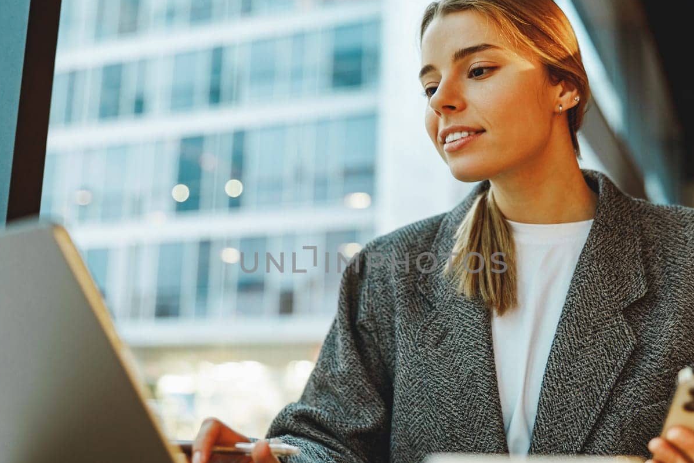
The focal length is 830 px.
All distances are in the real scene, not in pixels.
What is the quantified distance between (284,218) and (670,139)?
9125mm

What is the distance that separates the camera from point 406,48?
3.07 m

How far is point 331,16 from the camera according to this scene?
13.2 m

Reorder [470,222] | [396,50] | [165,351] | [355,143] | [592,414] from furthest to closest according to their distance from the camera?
[165,351], [355,143], [396,50], [470,222], [592,414]

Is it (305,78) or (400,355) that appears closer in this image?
(400,355)

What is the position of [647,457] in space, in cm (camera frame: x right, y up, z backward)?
(39, -29, -105)

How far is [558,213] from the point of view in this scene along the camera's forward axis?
4.27 ft

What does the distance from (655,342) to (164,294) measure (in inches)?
552

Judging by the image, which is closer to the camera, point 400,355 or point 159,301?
point 400,355

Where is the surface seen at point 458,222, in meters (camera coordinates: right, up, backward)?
(0.18, 0.01, -1.30)

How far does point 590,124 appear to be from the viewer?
3.08m

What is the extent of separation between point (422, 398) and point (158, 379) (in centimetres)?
1456

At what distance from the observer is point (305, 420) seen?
1020 mm

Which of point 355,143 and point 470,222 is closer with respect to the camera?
point 470,222

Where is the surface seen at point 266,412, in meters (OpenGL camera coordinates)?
(-1.22, -2.77, -12.60)

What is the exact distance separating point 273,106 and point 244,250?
7.82 ft

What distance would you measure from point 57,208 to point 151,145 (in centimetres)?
199

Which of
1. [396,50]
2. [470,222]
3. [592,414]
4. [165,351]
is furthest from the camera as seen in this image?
[165,351]

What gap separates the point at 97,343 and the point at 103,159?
15.2m

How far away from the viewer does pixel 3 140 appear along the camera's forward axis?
963mm

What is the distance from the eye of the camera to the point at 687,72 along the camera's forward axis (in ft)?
14.1

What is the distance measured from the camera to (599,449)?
3.41 feet

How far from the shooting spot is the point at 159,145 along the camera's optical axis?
14737 millimetres
